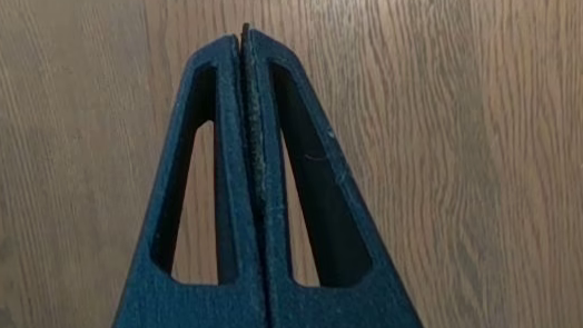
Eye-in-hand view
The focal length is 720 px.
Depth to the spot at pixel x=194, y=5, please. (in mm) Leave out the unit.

537

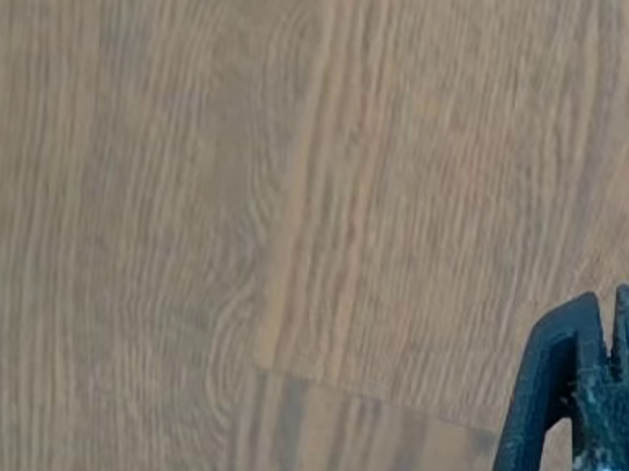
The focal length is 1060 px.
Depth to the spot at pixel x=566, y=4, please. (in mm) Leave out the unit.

409

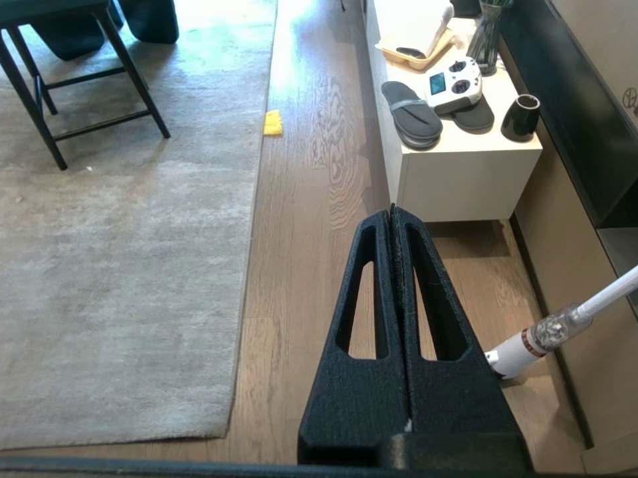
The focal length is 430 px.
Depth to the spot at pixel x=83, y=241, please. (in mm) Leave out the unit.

1482

